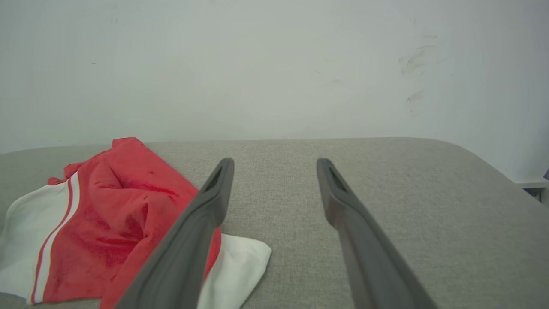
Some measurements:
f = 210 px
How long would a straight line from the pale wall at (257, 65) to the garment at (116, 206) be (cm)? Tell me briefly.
Estimated: 44.7 cm.
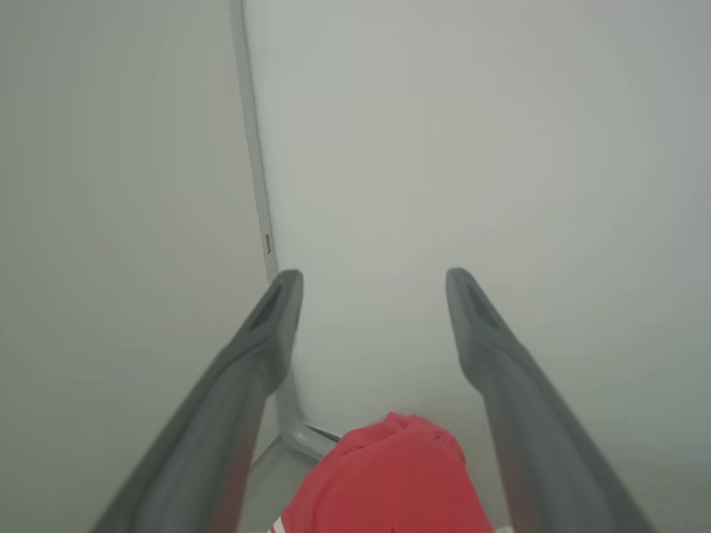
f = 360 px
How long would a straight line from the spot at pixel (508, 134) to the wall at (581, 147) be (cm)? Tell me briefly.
Estimated: 9.3 cm.
